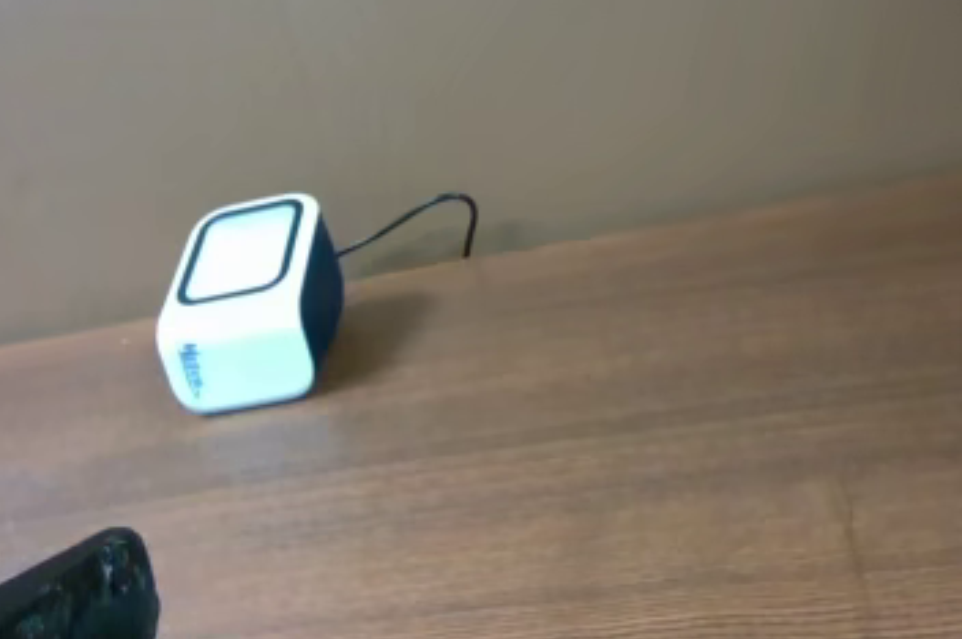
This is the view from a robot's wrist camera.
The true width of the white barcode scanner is 11.4 cm.
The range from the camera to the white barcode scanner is 50.8 cm.
